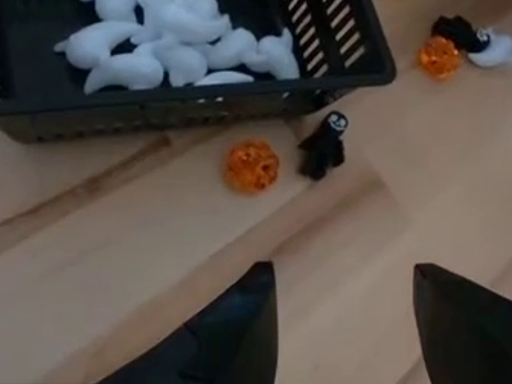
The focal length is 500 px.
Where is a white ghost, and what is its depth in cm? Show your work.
Position in the image: (87, 48)
Endpoints: (67, 60), (128, 23)
Apparent span = √((128 - 67)² + (60 - 23)²) = 71 px
Physical span ≈ 3.0 cm
Distance = focal length × physical span / apparent span = 500 × 3.0 / 71 = 21.1 cm
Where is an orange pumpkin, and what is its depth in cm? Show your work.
Position in the image: (253, 160)
Endpoints: (251, 140), (251, 194)
Apparent span = 194 - 140 = 54 px
Physical span ≈ 2.3 cm
Distance = focal length × physical span / apparent span = 500 × 2.3 / 54 = 21.3 cm
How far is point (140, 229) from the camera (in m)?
0.196
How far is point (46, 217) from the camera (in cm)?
18.5
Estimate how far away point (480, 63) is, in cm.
29.6
